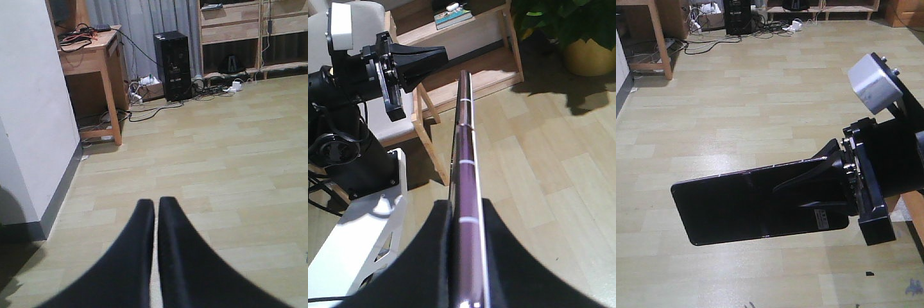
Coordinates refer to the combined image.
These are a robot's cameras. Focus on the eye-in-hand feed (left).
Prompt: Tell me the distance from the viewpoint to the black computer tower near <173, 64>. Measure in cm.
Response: I'd say 294.1 centimeters.

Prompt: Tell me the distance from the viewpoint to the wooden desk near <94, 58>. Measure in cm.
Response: I'd say 209.8 centimeters.

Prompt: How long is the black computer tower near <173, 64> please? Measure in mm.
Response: 677 millimeters, roughly.

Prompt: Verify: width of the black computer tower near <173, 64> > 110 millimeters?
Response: Yes

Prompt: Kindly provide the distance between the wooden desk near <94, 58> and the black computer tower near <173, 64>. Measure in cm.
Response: Approximately 103.1 centimeters.

